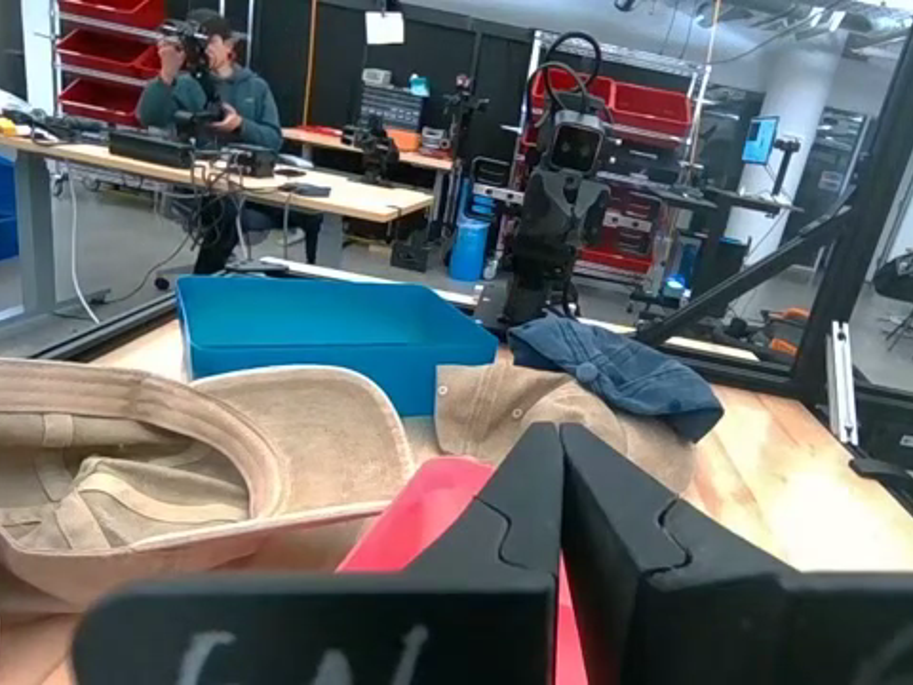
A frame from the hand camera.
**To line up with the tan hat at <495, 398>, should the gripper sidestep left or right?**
left

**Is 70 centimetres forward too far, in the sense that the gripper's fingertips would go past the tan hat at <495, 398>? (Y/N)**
Y

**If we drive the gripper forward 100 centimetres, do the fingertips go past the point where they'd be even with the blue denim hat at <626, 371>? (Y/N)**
Y

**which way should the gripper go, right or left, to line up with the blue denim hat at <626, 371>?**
right

